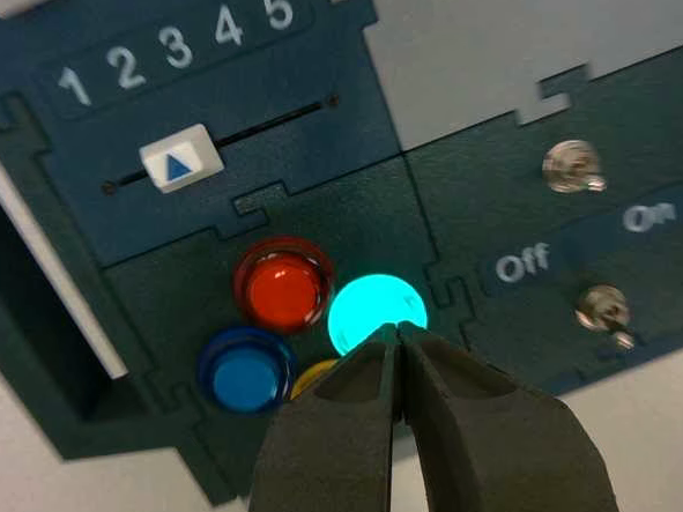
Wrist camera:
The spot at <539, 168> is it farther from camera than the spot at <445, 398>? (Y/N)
Y

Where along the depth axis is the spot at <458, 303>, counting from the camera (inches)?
6.7 inches

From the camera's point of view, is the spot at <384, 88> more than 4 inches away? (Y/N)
Y

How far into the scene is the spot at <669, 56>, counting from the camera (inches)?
5.8 inches

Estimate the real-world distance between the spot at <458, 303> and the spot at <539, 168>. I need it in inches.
2.0 inches

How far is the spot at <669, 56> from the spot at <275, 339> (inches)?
6.0 inches

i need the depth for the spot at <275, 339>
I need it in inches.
6.5 inches

